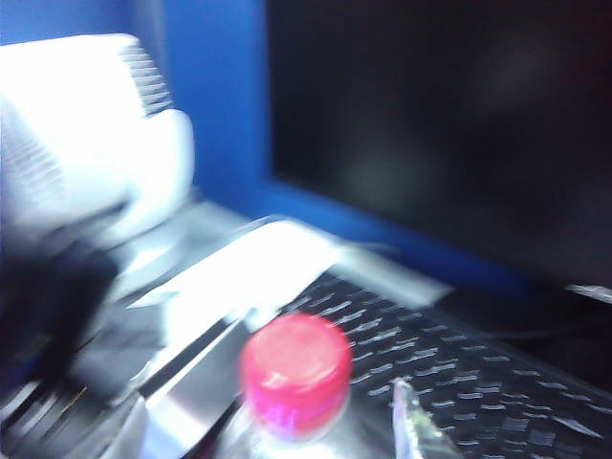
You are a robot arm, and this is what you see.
**Question:** Tool tip moves 10 millimeters along its heading. Still short of the cap @ (295, 374) afterwards? Reply YES or NO.
**Answer:** YES.

**Question:** How much lateral travel brings the tool tip in line with the cap @ (295, 374)?
**Answer:** Right by 3 millimeters.

